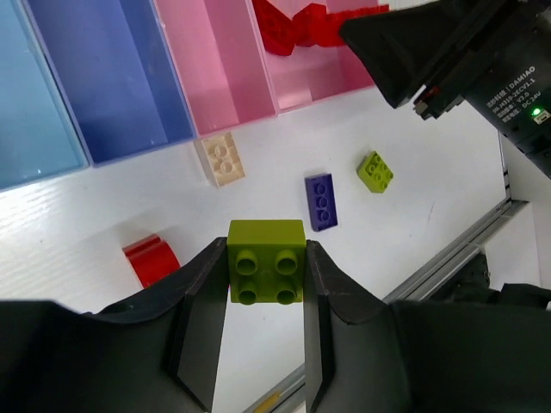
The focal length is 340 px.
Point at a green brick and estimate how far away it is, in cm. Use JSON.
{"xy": [267, 249], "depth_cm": 13.6}
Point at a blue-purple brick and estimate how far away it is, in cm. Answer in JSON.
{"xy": [320, 193], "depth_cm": 39.5}
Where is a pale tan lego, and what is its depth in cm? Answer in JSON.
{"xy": [217, 151], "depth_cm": 31.5}
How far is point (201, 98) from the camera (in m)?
0.32
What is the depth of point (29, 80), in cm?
24.9
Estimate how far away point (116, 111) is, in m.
0.28
